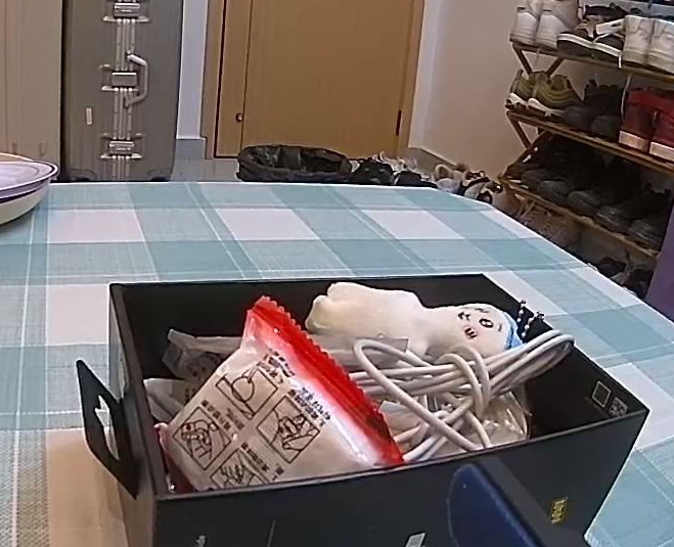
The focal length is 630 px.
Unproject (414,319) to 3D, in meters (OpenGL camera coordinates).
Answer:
(0.031, -0.018, -0.248)

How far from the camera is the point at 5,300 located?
34.7 centimetres

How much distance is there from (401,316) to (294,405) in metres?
0.089

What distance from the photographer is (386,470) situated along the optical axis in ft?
0.527

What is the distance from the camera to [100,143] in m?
1.774

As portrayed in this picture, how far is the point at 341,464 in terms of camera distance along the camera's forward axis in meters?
0.160

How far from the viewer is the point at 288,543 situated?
15.8 centimetres

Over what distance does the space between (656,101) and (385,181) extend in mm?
992

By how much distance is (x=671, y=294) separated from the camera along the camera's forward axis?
53.12 inches

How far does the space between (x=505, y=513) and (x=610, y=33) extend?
5.492 ft

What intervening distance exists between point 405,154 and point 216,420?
2727mm

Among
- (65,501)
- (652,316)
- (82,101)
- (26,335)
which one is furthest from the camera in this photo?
(82,101)

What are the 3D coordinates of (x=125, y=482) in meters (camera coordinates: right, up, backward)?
(-0.063, -0.065, -0.178)

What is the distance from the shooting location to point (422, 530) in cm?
17.9

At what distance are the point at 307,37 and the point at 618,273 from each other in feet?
5.039

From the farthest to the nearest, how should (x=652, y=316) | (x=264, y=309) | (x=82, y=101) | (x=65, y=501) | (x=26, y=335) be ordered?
(x=82, y=101) → (x=652, y=316) → (x=26, y=335) → (x=65, y=501) → (x=264, y=309)

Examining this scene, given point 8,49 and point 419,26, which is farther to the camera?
point 419,26

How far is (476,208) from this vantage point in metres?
0.706

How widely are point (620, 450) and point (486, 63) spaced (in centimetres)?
234.0

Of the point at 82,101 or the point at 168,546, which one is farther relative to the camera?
the point at 82,101

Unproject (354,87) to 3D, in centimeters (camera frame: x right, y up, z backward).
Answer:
(9.5, 79.1, -262.1)

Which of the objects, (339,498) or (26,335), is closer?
(339,498)

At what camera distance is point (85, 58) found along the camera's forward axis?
1.655 meters
